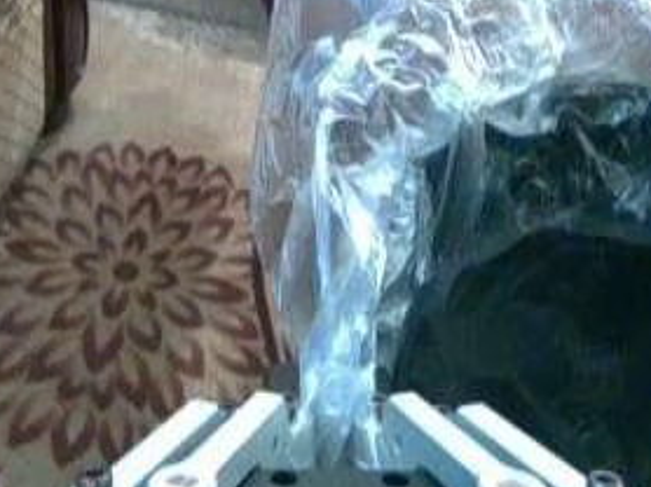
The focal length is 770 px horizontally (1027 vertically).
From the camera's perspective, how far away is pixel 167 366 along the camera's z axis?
1058 millimetres

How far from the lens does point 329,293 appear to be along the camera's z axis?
173mm

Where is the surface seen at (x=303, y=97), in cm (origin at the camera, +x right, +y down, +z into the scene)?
(-0.6, -2.9, 19.5)

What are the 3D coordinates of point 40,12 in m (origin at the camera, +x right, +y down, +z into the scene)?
(-0.455, -0.278, 1.162)

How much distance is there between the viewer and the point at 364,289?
17.3 centimetres

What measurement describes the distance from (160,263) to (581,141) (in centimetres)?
101.7

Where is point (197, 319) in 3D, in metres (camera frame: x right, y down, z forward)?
(-0.190, 0.080, 1.127)

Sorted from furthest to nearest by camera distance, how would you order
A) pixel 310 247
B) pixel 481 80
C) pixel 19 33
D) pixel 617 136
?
pixel 19 33 → pixel 617 136 → pixel 481 80 → pixel 310 247

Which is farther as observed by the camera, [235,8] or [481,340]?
[235,8]

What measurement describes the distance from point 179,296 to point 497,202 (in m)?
0.96

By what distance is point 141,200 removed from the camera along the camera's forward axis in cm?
128.7

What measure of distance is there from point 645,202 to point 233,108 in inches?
53.47

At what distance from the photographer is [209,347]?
1094 mm

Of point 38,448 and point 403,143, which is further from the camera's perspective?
point 38,448

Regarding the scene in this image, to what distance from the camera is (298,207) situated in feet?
0.61

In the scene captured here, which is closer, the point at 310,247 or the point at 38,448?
the point at 310,247

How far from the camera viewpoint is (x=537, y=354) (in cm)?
25.4

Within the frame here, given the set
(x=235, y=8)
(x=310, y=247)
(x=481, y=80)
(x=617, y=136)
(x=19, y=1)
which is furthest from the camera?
(x=235, y=8)

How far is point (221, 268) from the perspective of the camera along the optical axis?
3.974ft

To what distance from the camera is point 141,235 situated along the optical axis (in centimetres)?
122.5

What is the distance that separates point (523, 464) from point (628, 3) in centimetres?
13.8

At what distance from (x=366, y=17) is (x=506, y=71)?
0.134 ft

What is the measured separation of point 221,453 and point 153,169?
4.115 feet
